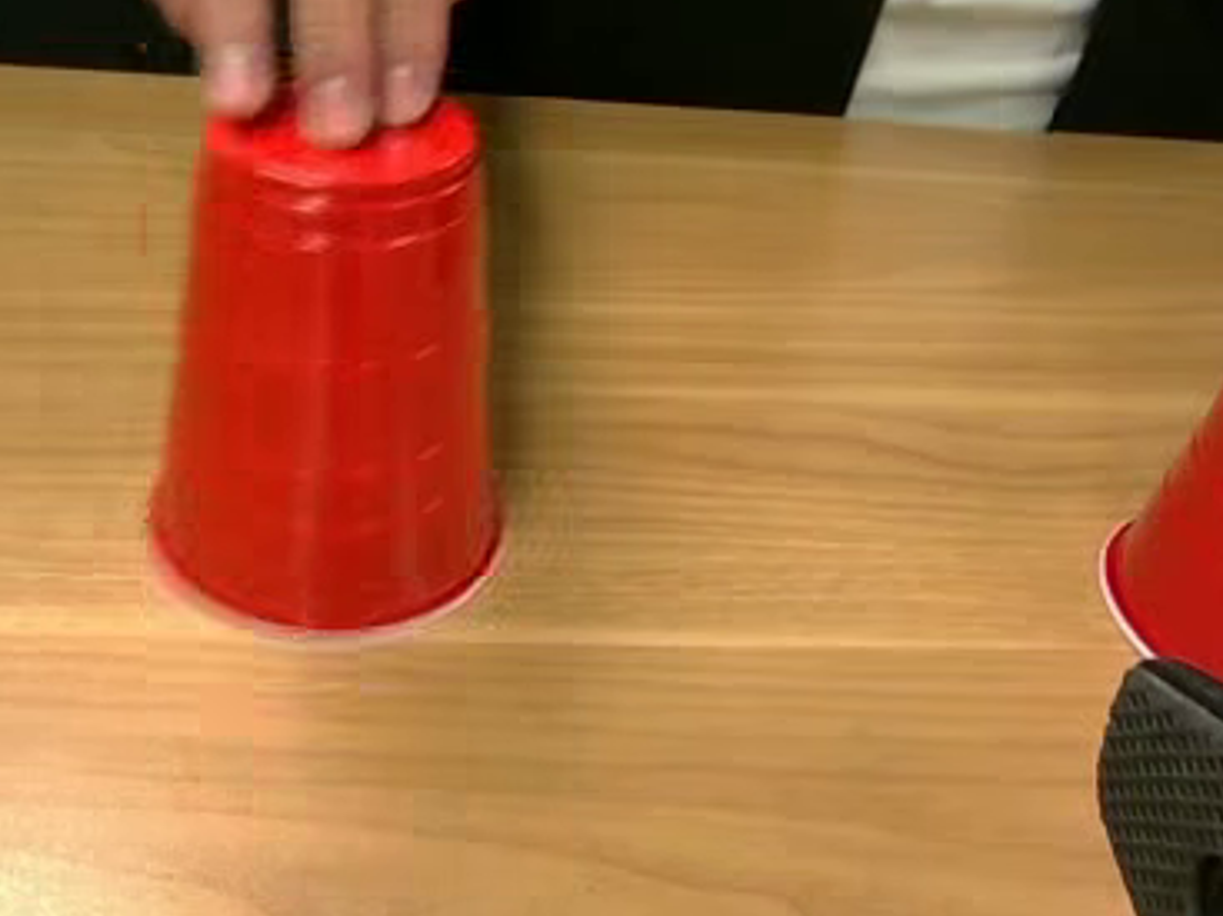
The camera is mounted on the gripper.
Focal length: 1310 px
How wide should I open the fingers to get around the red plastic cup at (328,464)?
approximately 2.8 in
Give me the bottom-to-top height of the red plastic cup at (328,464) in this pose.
approximately 4.5 in
